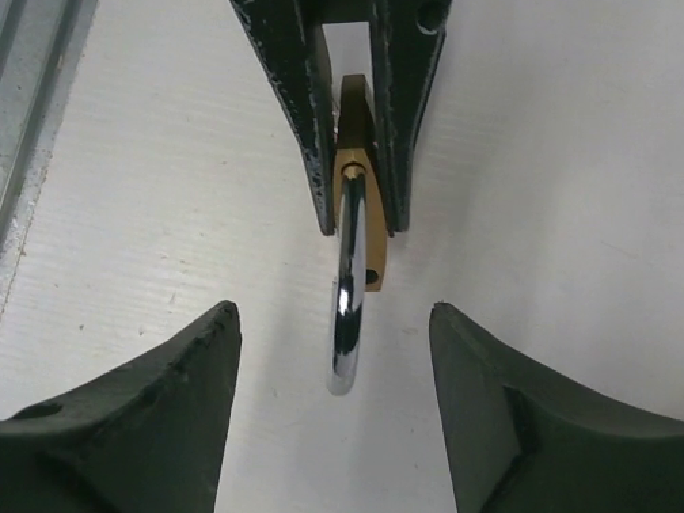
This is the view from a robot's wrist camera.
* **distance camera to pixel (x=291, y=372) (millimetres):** 237
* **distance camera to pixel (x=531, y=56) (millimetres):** 245
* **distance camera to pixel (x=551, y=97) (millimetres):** 242
